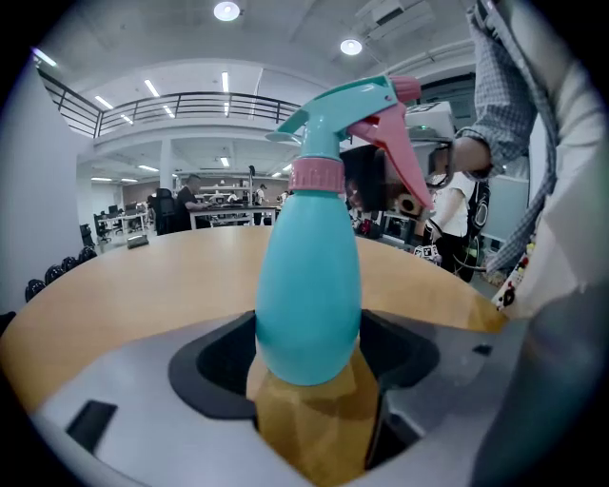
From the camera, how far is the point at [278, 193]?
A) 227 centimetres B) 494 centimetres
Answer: B
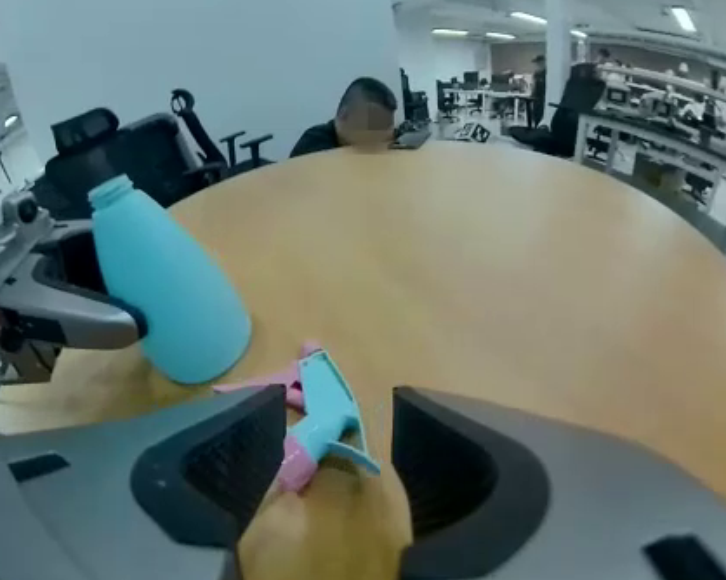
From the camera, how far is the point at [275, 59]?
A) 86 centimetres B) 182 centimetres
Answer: B
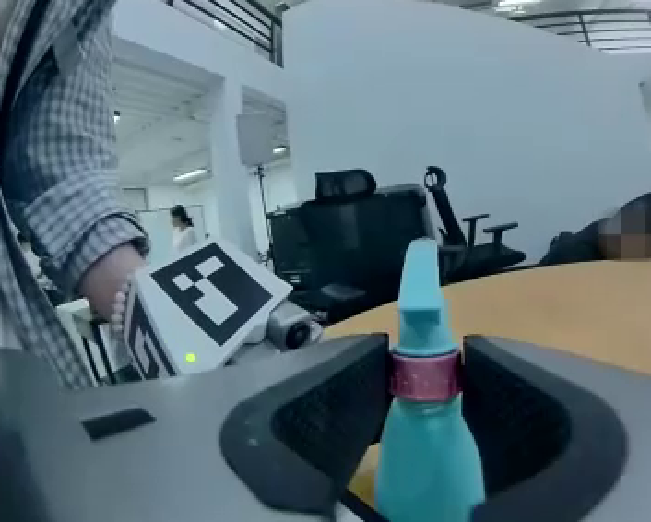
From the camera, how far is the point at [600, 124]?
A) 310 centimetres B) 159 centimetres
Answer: B
